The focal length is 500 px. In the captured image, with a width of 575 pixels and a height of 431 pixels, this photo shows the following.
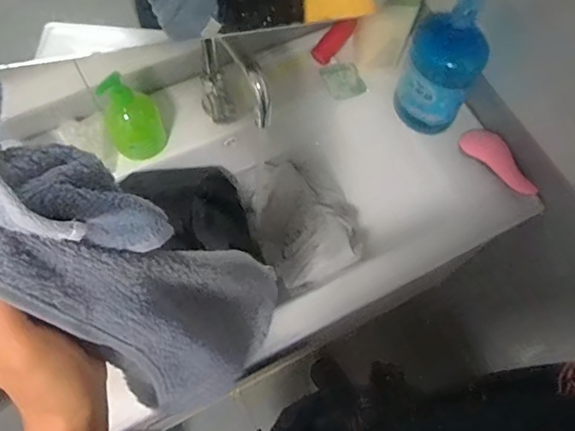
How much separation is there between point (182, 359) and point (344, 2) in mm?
908

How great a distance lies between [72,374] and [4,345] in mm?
42

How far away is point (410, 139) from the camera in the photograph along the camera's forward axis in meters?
0.87

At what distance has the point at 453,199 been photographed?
0.85 metres

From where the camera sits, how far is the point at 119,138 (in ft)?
2.48

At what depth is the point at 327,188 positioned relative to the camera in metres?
0.93

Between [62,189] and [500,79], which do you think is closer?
[62,189]

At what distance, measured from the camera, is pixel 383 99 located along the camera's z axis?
872mm

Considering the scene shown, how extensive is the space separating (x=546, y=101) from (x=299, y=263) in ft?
1.47

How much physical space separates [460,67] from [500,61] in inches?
4.14

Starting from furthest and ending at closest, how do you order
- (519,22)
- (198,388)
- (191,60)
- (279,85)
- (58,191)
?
(279,85), (191,60), (519,22), (198,388), (58,191)

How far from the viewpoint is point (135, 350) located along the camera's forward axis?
0.969 ft

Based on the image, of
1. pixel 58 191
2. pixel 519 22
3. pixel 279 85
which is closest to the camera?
pixel 58 191

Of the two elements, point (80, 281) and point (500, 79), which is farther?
point (500, 79)

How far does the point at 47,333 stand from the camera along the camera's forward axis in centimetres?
24.1

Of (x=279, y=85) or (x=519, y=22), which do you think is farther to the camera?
(x=279, y=85)

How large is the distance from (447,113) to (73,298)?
67.0 cm

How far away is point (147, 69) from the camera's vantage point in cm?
79.3

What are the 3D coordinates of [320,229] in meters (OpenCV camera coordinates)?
(0.054, 0.023, 0.818)

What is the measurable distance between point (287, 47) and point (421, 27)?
0.26m

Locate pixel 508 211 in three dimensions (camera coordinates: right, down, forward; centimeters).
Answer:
(36.6, -0.6, 82.9)

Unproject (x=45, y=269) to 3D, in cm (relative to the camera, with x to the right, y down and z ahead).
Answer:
(-11.3, 2.5, 23.4)

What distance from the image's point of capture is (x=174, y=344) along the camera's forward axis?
1.051ft
